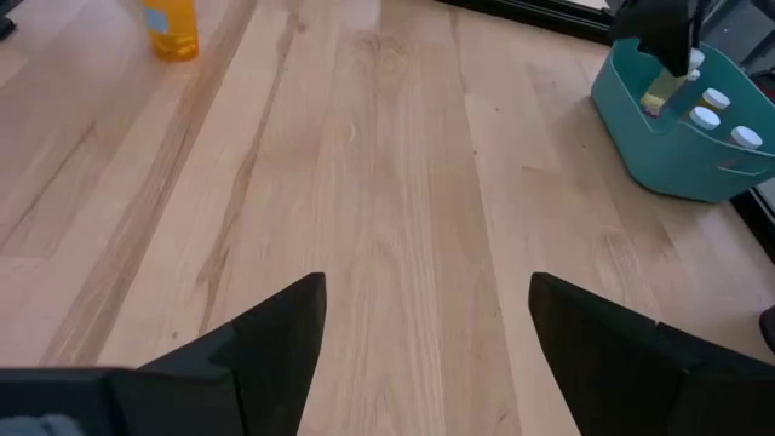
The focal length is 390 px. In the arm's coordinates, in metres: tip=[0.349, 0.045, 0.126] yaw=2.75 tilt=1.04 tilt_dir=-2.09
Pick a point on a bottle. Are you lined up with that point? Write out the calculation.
Bottle: pixel (173, 22)
Going straight down, the gripper lands at: (357, 406)
Gap right in the picture ≈ -0.176 m
Gap up in the picture ≈ 0.278 m
Picture right, in the arm's axes = (cos(yaw), sin(yaw)) = (cos(2.75), sin(2.75)) = (-0.924, 0.382)
Picture up, in the arm's axes = (-sin(yaw), cos(yaw)) = (-0.382, -0.924)
Move = gap right · picture right + gap up · picture up = -0.176 · (-0.924, 0.382) + 0.278 · (-0.382, -0.924) = (0.056, -0.324) m
Target = tip + move = (0.349, 0.045) + (0.056, -0.324) = (0.405, -0.279) m
Length of the move = √(0.056² + (-0.324)²) = 0.329 m
Lined up (within 0.02 m)? 0.329 ≥ 0.02, so no
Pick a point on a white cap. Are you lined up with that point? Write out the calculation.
White cap: pixel (704, 115)
Going straight down, the gripper lands at: (357, 406)
Gap right in the picture ≈ 0.323 m
Gap up in the picture ≈ 0.266 m
Picture right, in the arm's axes = (cos(yaw), sin(yaw)) = (cos(2.75), sin(2.75)) = (-0.924, 0.382)
Picture up, in the arm's axes = (-sin(yaw), cos(yaw)) = (-0.382, -0.924)
Move = gap right · picture right + gap up · picture up = 0.323 · (-0.924, 0.382) + 0.266 · (-0.382, -0.924) = (-0.400, -0.122) m
Target = tip + move = (0.349, 0.045) + (-0.400, -0.122) = (-0.051, -0.077) m
Length of the move = √((-0.400)² + (-0.122)²) = 0.418 m
Lined up (within 0.02 m)? 0.418 ≥ 0.02, so no
